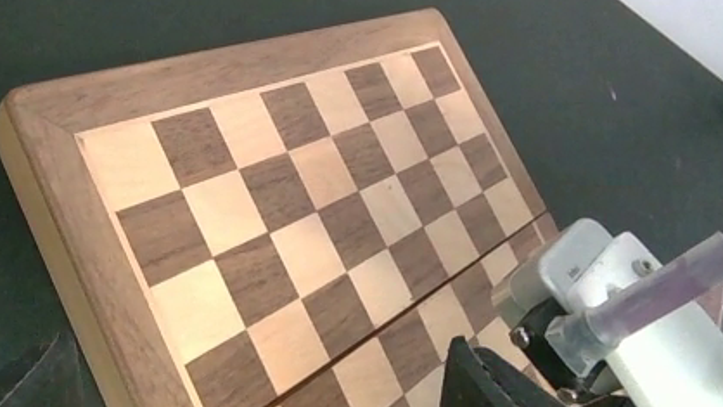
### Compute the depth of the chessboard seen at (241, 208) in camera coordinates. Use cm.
28.2 cm

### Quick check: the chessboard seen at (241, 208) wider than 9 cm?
Yes

